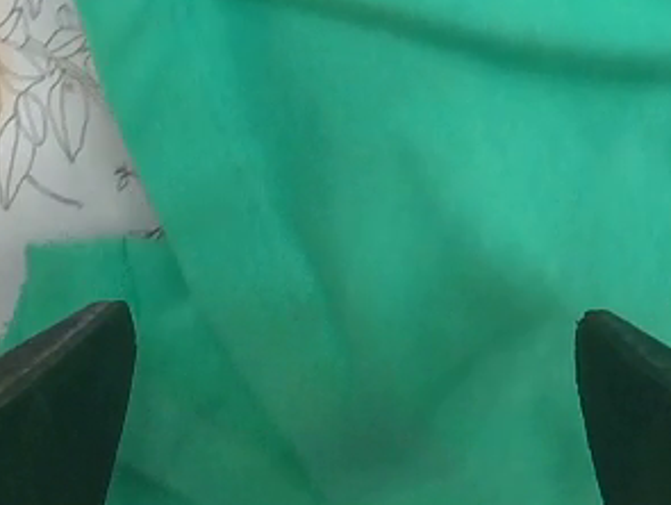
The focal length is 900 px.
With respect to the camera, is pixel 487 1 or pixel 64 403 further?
pixel 487 1

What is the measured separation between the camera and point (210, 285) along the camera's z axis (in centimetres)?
19.2

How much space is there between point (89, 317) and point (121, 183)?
0.204 feet

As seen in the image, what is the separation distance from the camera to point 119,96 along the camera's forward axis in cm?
18.3

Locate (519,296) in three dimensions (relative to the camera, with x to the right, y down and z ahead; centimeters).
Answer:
(4.0, 1.0, 19.5)

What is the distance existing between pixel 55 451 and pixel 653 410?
2.99 inches

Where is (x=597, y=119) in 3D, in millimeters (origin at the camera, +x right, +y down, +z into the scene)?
(57, -29, 192)

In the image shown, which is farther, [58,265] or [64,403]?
[58,265]

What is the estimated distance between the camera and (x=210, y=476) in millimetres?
201

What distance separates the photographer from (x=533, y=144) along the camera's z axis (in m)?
0.191

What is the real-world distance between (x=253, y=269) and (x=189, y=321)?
0.76 inches

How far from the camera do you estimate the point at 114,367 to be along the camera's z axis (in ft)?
0.479

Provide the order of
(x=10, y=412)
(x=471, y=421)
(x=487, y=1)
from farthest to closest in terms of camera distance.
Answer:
(x=471, y=421) → (x=487, y=1) → (x=10, y=412)

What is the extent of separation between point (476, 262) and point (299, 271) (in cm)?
3.8

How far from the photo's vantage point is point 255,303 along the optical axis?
192 millimetres

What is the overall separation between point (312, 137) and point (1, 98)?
6.5 centimetres

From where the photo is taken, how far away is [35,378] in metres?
0.110

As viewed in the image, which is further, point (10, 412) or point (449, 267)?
point (449, 267)

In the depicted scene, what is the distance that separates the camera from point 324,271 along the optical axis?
19.1 centimetres

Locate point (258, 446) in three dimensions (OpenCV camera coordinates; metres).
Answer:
(-0.017, 0.043, 0.201)

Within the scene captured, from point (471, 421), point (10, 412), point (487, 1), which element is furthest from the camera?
point (471, 421)

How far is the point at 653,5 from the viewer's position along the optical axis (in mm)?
186

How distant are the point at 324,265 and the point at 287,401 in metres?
0.032
